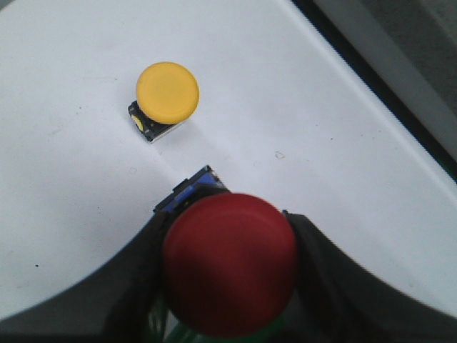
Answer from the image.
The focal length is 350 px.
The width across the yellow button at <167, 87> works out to 1.5 inches.
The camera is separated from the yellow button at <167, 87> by 8.4 inches.
